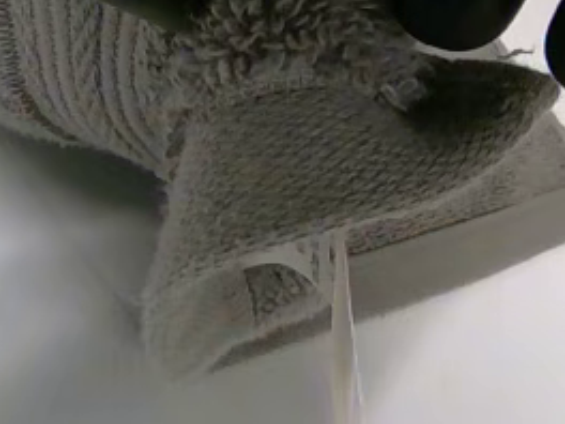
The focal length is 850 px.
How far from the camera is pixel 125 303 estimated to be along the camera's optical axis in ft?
0.750

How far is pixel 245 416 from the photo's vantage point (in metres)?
0.227

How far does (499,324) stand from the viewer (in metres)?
0.292

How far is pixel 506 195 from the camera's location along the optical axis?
0.335 metres

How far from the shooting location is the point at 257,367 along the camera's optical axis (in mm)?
237

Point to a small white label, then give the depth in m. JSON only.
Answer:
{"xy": [343, 382], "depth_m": 0.238}

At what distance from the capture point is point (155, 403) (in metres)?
0.218

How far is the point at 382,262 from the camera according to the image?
0.282m

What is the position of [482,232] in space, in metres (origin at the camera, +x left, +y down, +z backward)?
(-0.075, 0.007, -0.315)

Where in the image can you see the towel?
[309,159]

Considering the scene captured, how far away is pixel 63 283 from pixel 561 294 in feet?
0.612

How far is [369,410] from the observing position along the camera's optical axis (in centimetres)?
24.8

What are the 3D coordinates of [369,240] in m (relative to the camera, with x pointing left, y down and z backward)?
(-0.029, 0.009, -0.285)

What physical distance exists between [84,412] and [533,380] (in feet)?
0.497
